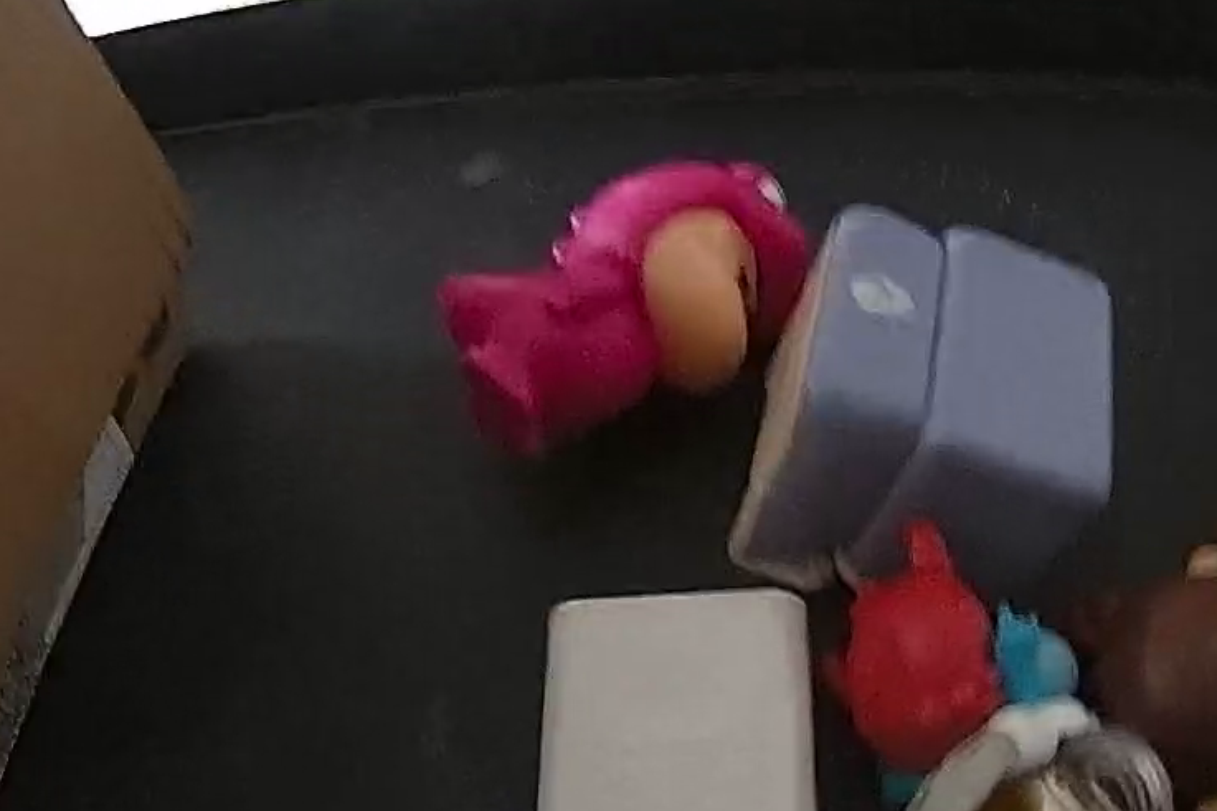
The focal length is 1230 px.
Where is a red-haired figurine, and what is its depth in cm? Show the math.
Position in the image: (677, 265)
Endpoints: (462, 357), (805, 234)
Size in pixels = √((805 − 462)² + (357 − 234)²) = 364 px
Actual size ≈ 6.1 cm
Depth = focal length × actual size ÷ size in pixels = 1230 × 6.1 ÷ 364 = 20.6 cm
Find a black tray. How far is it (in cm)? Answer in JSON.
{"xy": [293, 689], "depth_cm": 18.6}
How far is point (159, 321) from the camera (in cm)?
21.8
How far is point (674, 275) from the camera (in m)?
0.20
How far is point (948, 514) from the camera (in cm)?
16.1
